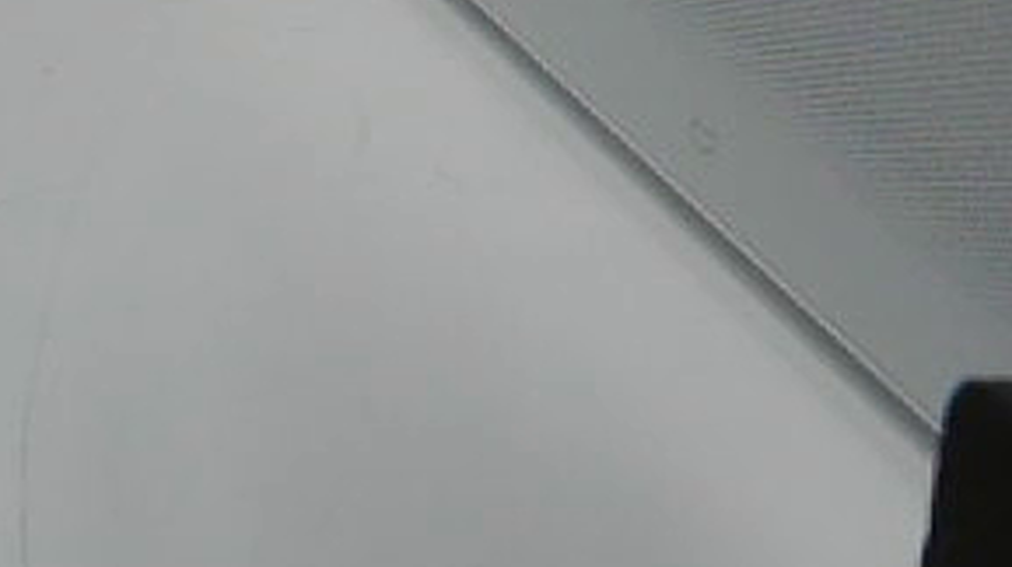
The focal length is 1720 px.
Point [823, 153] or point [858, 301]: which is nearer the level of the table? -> Of point [823, 153] and point [858, 301], point [858, 301] is lower.
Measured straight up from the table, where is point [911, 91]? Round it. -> Relative to the table, the height of point [911, 91] is 9 cm.
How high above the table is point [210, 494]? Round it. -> Point [210, 494] is 0 cm above the table.
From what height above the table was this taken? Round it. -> The camera is 36 cm above the table.
